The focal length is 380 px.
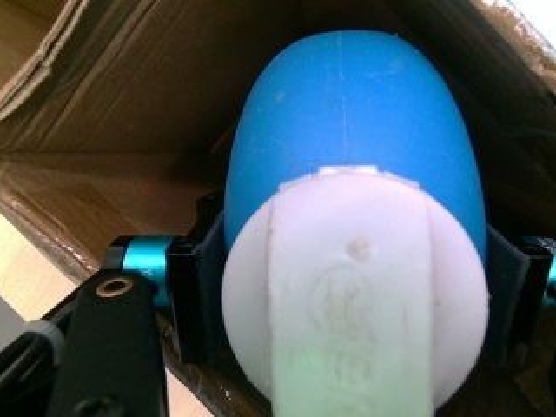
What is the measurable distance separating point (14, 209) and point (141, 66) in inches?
1.94

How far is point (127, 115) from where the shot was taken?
0.125 meters

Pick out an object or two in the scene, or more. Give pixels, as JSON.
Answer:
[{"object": "blue bottle", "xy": [357, 131]}, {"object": "white cap", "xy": [357, 296]}]

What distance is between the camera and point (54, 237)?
0.278ft

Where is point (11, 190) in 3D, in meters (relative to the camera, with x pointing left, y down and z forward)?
(0.060, -0.004, 0.089)

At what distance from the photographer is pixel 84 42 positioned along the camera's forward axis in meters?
0.084

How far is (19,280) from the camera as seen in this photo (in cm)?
32.2

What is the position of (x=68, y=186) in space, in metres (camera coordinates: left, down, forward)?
(0.056, -0.006, 0.106)

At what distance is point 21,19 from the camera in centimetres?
17.5

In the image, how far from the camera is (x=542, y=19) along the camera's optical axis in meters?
0.201

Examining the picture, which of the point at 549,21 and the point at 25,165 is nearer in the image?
the point at 25,165

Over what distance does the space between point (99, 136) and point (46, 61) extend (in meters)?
0.042

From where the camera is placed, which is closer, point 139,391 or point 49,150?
point 139,391

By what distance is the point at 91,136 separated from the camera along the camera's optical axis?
0.117 meters

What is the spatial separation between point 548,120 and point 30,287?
366 mm

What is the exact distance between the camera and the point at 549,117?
0.072 m

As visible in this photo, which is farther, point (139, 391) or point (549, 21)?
point (549, 21)
